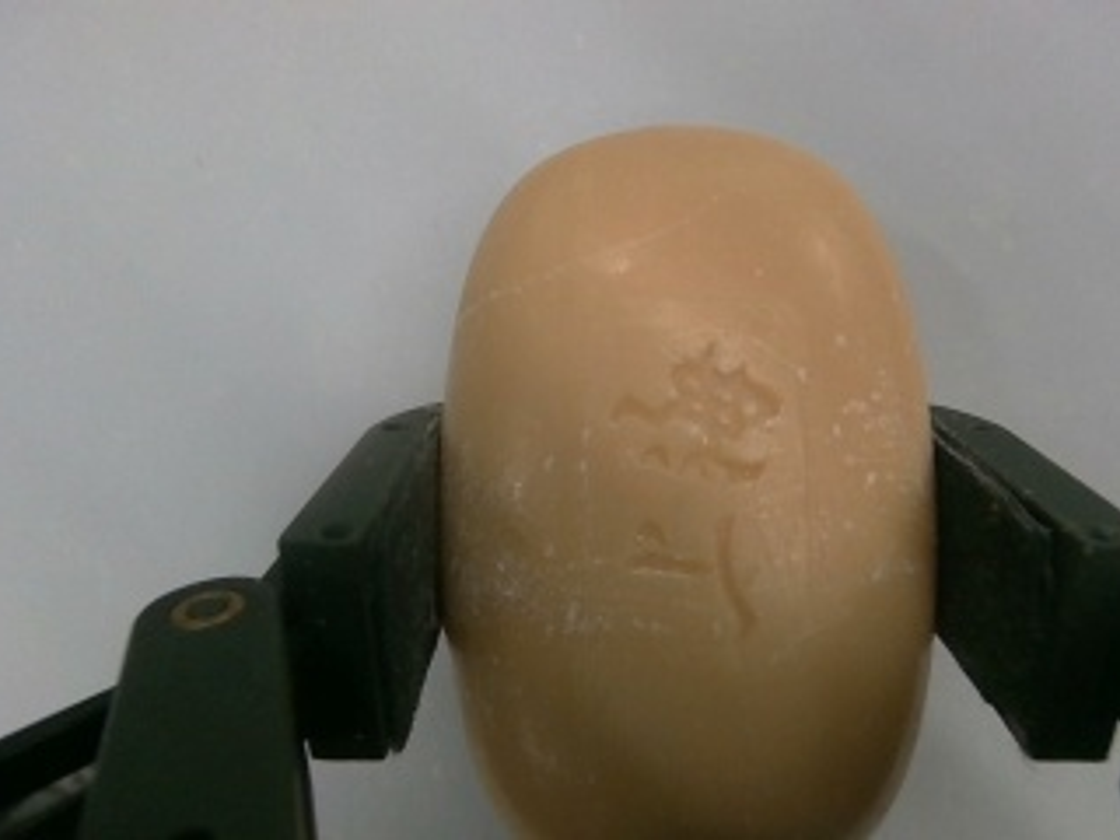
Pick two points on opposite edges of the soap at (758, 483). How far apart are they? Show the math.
True size ~ 5.3 cm
Edges: (442, 483), (929, 483)
Apparent size = 929 - 442 = 487 px
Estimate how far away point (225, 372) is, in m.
0.13
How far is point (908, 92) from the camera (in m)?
0.13
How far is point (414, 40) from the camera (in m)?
0.14
